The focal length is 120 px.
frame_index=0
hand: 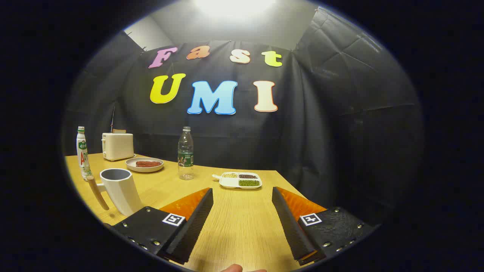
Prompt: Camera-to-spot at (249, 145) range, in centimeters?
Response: about 80.1cm

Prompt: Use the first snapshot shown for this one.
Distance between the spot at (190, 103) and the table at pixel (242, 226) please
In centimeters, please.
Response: about 84.9cm

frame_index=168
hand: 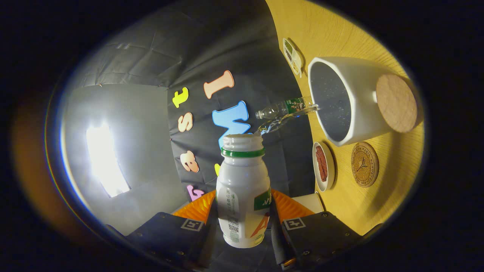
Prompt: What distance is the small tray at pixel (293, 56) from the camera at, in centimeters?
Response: about 36.3cm

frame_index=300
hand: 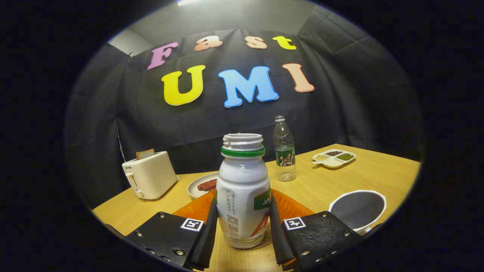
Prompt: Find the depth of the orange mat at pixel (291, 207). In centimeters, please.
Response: about 8.9cm

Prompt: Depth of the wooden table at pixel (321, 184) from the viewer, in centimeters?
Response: about 26.2cm

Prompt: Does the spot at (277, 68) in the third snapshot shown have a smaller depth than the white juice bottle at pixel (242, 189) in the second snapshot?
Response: no

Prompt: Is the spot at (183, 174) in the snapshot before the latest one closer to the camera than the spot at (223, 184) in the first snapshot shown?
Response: no

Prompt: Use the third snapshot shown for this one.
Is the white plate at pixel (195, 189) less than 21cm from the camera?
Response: no

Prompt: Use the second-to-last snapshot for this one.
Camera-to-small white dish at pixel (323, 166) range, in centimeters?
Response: about 32.4cm

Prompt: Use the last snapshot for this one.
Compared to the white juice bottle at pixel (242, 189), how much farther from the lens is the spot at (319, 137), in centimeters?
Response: about 64.2cm

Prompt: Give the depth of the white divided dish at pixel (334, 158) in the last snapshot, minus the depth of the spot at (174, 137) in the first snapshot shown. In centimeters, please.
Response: -35.0cm

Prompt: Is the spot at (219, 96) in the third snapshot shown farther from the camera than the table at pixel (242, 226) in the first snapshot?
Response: yes

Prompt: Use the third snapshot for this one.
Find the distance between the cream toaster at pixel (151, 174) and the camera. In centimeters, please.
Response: about 28.2cm

